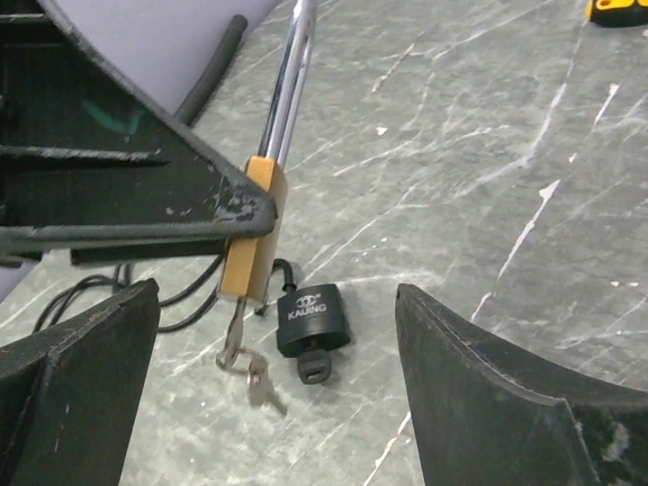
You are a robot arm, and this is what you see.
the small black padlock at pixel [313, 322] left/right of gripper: right
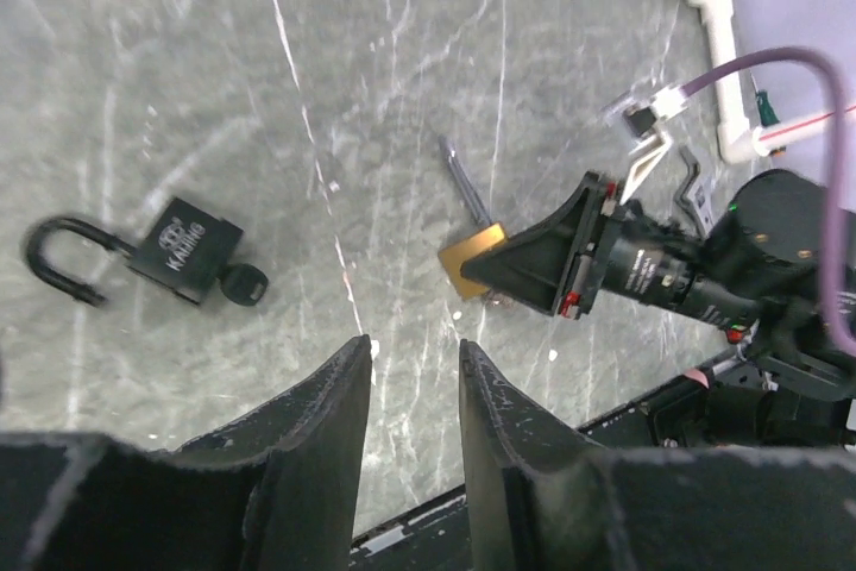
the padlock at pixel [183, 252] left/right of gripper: left
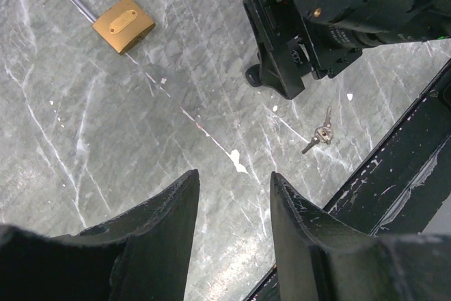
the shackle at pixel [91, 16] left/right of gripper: left
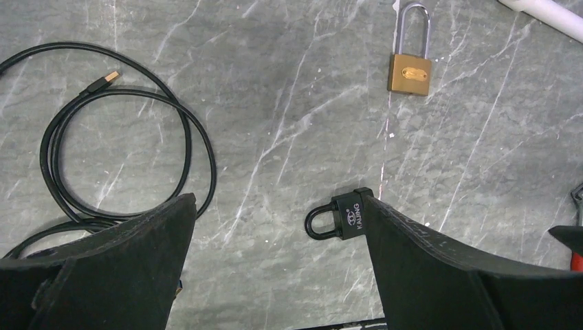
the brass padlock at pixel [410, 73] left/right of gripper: right
